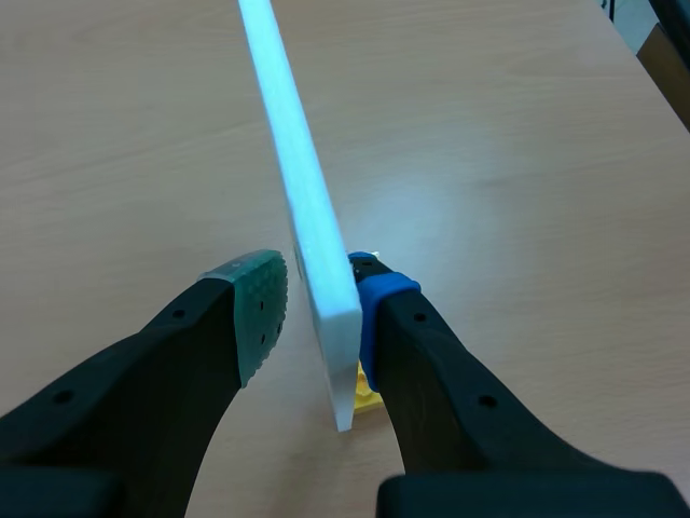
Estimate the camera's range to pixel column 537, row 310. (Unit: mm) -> Approx. 199 mm
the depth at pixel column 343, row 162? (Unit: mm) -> Approx. 241 mm
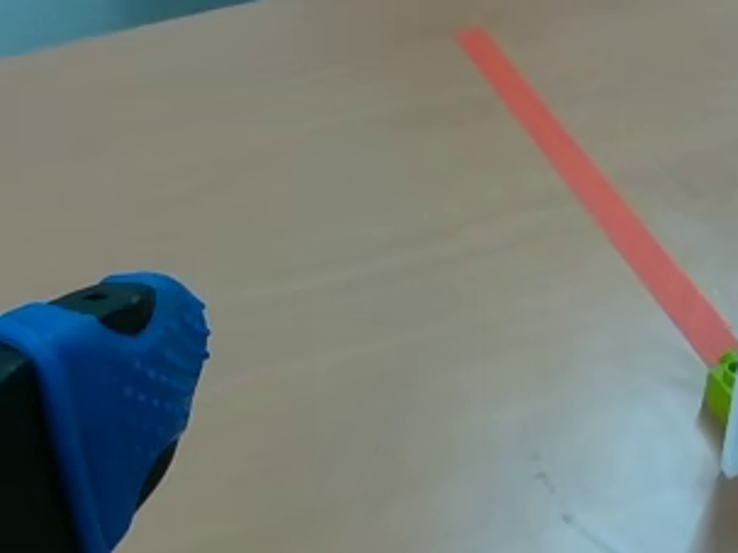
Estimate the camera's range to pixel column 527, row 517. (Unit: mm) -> Approx. 355 mm
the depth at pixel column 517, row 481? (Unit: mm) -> Approx. 366 mm
